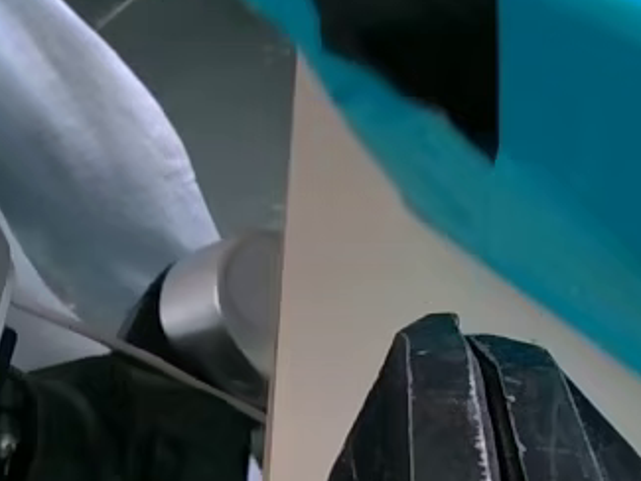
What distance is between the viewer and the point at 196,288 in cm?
41.5

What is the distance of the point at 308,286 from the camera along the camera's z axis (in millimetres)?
207

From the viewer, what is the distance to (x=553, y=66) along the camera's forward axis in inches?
4.21

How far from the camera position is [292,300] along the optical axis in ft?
0.672

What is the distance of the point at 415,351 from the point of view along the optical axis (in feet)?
0.259

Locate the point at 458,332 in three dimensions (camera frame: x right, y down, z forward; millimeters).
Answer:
(16, 10, 86)

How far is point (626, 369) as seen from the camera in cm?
15.2

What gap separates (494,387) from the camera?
7.4 cm

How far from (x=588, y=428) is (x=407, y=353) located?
0.020 meters

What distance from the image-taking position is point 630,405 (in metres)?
0.149

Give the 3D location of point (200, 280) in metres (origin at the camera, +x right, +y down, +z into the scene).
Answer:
(-0.062, 0.022, 0.417)

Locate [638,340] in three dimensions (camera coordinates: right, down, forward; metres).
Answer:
(0.060, 0.019, 0.141)

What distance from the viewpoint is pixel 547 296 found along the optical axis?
16.6 centimetres
